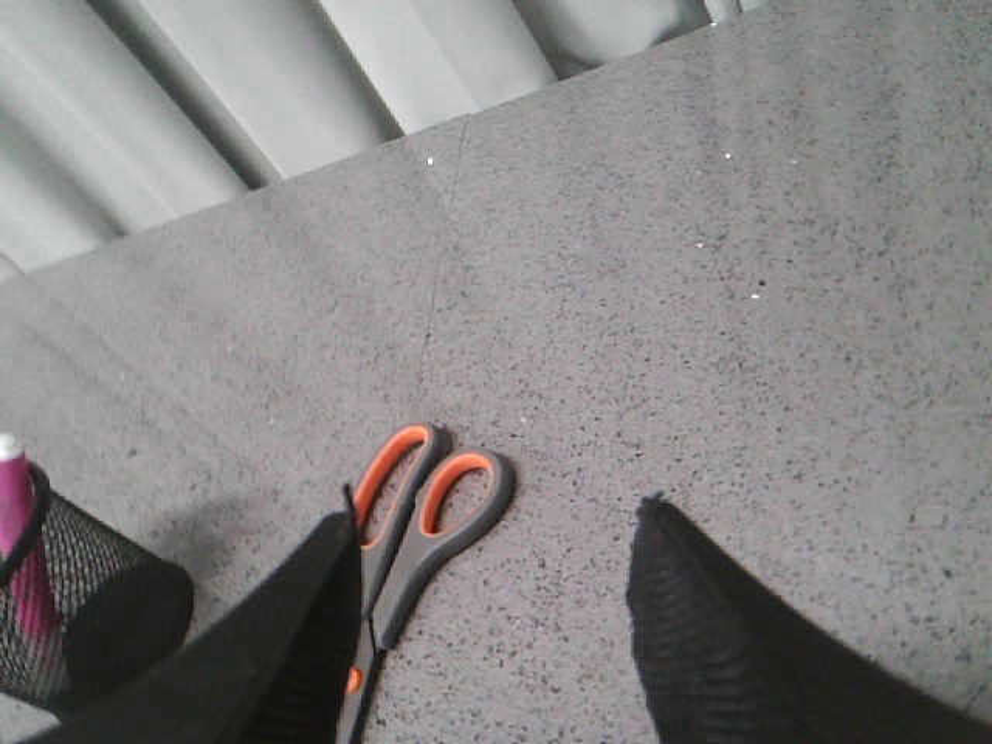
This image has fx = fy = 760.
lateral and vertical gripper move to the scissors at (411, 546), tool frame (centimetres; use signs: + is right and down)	(-4, 12)
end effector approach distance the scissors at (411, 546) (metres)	0.18
